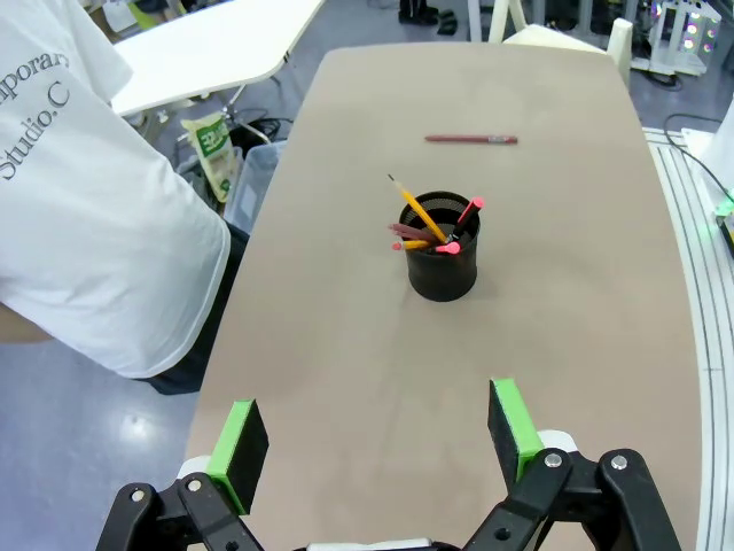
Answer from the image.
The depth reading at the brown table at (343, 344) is 0.48 metres.
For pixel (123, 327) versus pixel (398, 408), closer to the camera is pixel (398, 408).
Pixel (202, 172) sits 1.82 metres from the camera.
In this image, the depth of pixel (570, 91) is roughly 0.62 metres.
